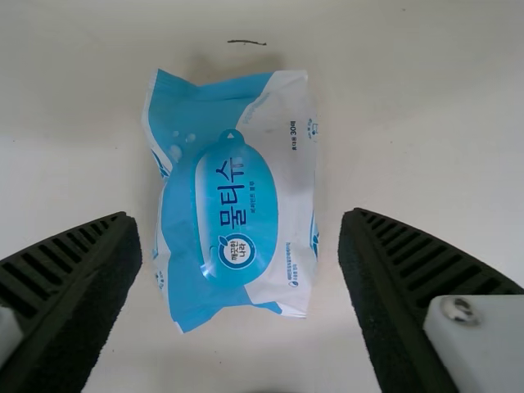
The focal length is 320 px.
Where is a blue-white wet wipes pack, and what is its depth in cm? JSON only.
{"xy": [233, 142], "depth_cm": 14.7}
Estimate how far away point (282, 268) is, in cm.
16.3
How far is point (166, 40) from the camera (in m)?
0.18
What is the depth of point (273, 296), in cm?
17.1
